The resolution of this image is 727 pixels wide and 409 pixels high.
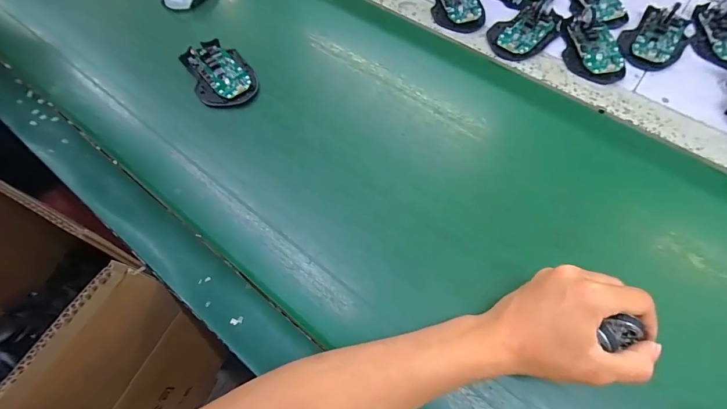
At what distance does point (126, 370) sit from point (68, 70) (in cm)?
41.3

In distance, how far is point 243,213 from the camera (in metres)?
0.37

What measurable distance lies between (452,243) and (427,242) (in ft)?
0.08

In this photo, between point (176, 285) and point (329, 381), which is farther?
point (176, 285)

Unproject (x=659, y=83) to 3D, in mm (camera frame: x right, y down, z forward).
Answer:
(368, -150, 446)

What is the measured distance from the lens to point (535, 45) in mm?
474

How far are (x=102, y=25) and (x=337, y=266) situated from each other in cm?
57.3

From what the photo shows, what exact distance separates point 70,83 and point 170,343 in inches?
14.21

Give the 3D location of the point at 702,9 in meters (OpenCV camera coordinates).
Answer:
(0.466, -0.268, 0.492)

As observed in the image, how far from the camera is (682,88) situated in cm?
44.1

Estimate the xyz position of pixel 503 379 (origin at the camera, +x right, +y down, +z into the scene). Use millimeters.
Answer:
(117, 147, 301)

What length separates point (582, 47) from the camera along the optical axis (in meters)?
0.46

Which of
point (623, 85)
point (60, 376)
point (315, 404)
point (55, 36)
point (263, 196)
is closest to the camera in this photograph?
point (315, 404)

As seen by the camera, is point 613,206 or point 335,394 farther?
point 613,206

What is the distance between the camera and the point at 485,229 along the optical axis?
1.218 ft

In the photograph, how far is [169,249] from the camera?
0.35 metres

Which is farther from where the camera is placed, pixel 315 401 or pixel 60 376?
pixel 60 376

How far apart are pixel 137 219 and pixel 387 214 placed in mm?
257

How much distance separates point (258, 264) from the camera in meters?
0.35

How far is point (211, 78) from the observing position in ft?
1.48

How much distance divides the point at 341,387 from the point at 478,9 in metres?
0.50

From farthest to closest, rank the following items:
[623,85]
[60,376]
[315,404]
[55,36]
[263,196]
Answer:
1. [55,36]
2. [623,85]
3. [263,196]
4. [60,376]
5. [315,404]

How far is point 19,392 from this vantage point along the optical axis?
0.24 metres
